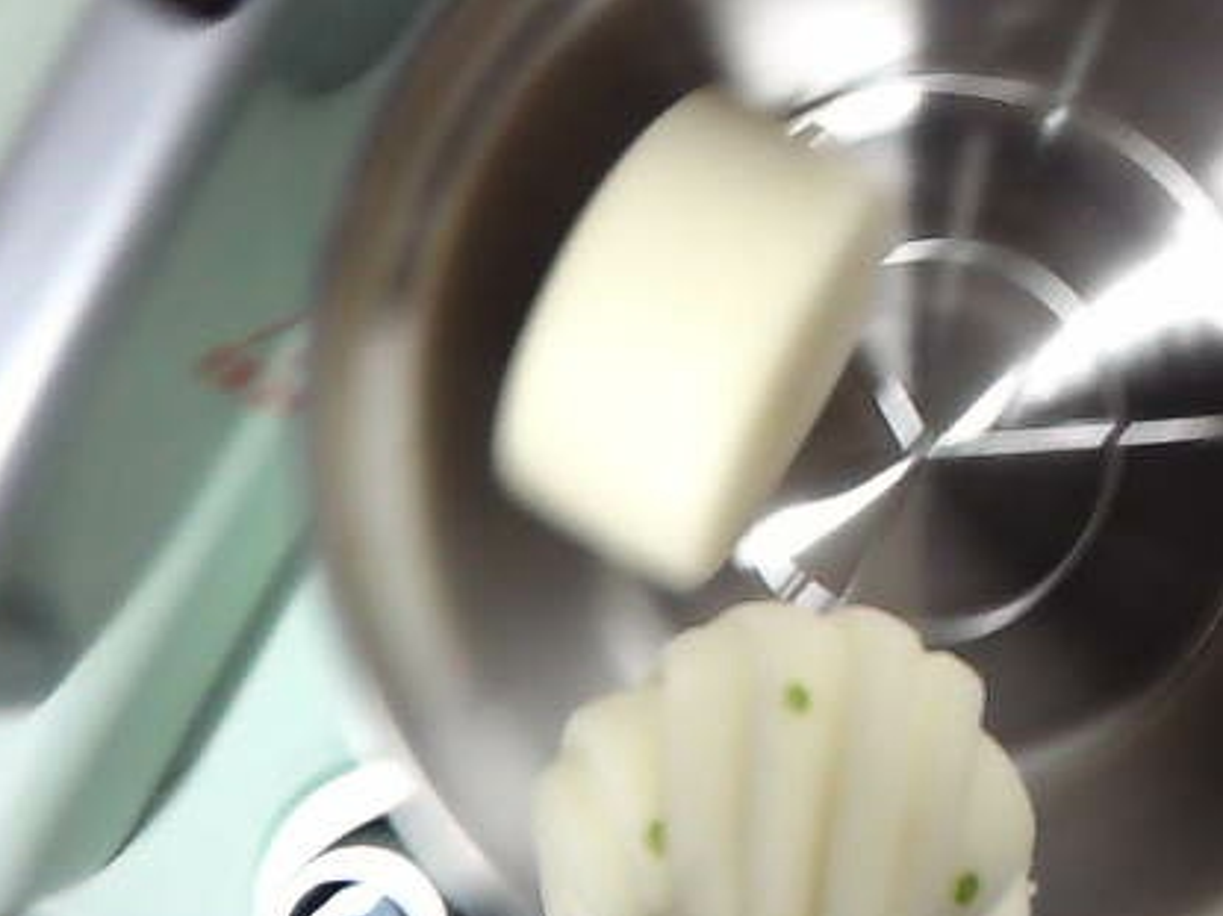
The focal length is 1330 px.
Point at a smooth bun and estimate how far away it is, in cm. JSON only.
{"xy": [694, 334], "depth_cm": 16.5}
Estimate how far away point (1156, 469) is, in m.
0.199
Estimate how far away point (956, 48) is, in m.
0.188
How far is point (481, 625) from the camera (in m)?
0.171
